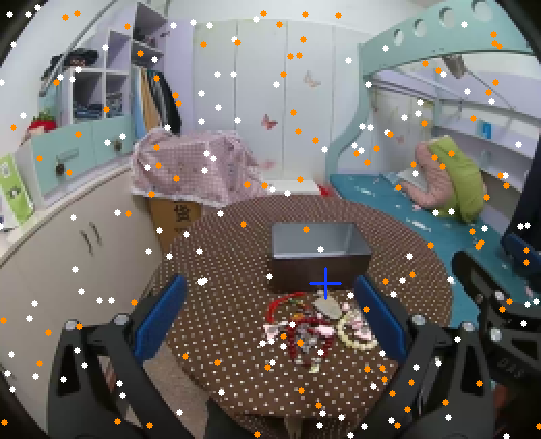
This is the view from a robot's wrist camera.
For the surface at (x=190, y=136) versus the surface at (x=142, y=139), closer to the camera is the surface at (x=142, y=139).
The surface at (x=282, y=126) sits 1.56 m from the camera.
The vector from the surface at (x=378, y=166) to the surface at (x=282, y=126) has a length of 0.94 m.
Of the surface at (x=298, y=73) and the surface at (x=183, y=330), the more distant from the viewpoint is the surface at (x=298, y=73).
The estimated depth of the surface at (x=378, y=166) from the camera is 1.68 m.
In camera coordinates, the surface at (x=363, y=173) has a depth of 1.72 m.
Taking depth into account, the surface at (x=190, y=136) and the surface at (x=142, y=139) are 0.34 m apart.
